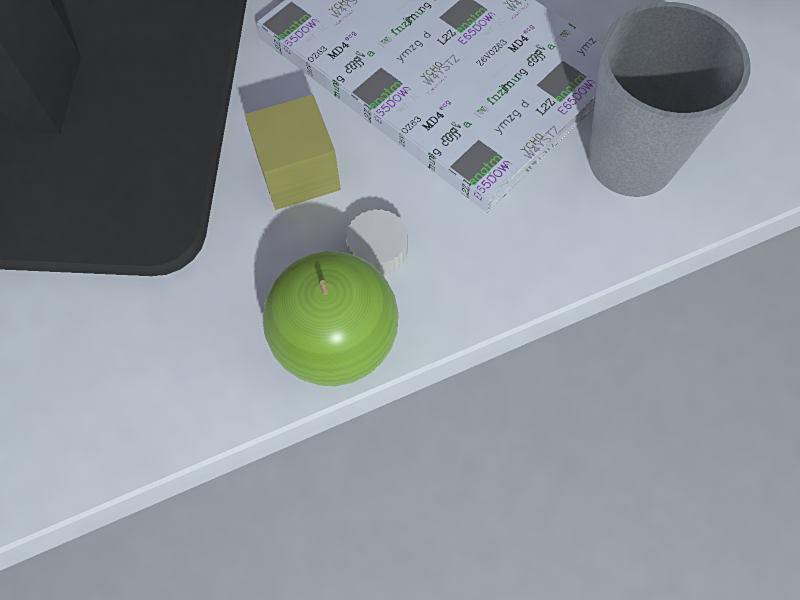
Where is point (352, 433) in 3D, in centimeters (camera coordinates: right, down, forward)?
(-6.2, 17.5, 108.3)

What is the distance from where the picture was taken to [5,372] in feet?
1.375

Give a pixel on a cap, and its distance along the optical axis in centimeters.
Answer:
(378,240), 43.0 centimeters

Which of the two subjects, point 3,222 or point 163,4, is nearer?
point 3,222

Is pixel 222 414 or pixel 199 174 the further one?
pixel 199 174

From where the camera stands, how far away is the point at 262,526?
40.76 inches

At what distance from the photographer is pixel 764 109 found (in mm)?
480

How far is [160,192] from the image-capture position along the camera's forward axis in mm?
450

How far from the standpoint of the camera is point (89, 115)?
18.59 inches

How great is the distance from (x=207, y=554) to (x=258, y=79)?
27.95 inches

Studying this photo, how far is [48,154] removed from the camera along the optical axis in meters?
0.461

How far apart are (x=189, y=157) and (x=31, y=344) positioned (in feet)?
0.427

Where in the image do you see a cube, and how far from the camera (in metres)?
[294,151], 0.426 metres

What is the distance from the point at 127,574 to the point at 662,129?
2.895ft

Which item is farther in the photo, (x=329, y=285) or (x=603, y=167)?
(x=603, y=167)

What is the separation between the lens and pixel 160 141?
0.464 meters

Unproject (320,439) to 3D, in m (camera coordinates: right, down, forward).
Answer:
(-0.104, 0.183, 1.080)

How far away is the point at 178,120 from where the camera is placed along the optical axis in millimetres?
470

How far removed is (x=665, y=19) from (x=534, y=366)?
747 millimetres
